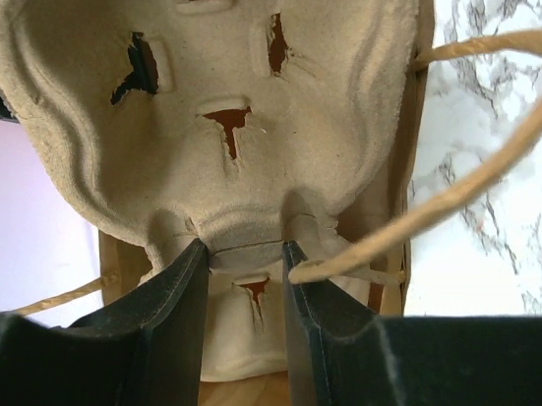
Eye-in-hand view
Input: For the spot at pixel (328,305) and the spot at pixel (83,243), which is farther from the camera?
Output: The spot at pixel (83,243).
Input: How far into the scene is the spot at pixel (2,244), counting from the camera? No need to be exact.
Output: 23 inches.
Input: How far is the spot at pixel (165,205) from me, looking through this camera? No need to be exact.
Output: 5 inches.
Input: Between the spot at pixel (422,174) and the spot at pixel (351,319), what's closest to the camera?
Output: The spot at pixel (351,319).
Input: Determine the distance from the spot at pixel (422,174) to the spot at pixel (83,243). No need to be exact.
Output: 23 inches.
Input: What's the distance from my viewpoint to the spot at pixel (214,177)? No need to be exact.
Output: 5 inches.
